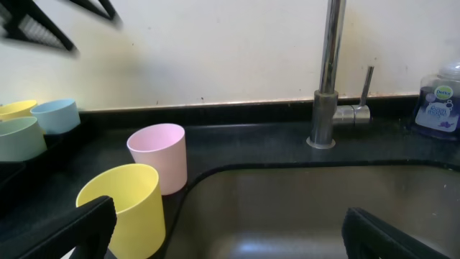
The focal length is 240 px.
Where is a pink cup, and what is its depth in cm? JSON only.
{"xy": [159, 155], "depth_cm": 29.2}
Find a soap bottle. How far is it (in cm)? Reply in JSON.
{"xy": [439, 101], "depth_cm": 40.6}
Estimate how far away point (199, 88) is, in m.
0.489
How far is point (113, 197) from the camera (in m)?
0.260
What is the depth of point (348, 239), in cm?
9.4
